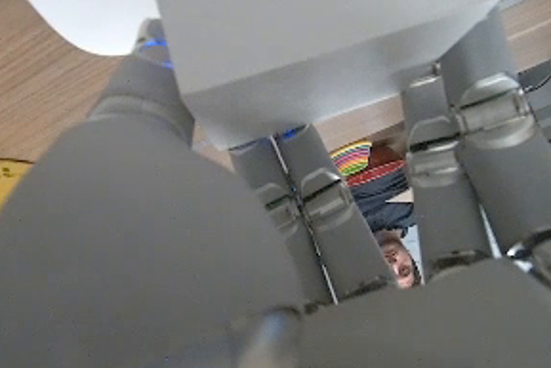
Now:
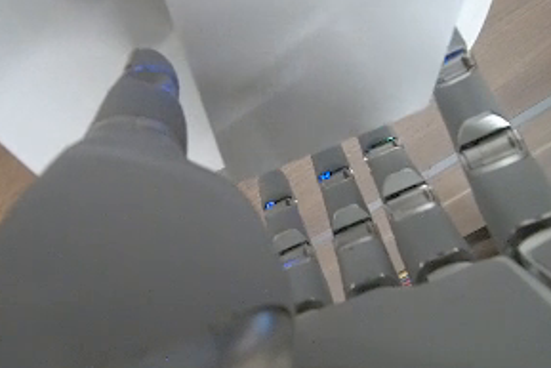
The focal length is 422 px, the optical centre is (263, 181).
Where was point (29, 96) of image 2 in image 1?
out of view
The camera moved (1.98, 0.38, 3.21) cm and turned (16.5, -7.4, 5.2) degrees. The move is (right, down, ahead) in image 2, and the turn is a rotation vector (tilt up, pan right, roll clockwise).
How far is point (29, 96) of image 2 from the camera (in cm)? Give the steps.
Same point in image 1: out of view, so can't triangulate
Depth ~ 14.9 cm
